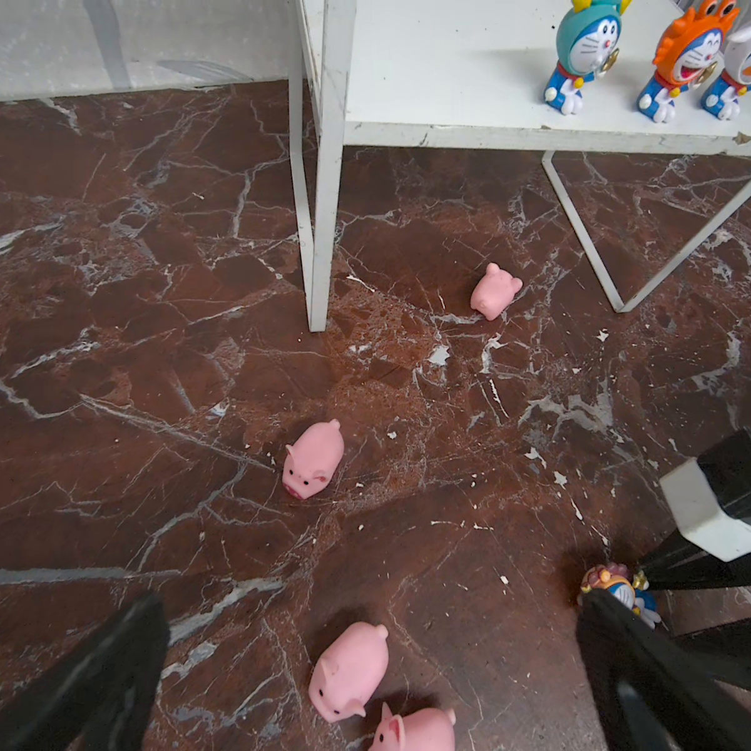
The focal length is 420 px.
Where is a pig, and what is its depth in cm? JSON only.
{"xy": [352, 666], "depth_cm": 21.9}
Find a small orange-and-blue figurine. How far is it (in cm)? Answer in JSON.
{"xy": [689, 45], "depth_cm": 21.0}
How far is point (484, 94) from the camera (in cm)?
22.3
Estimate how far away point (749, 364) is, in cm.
39.0
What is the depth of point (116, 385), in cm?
29.4
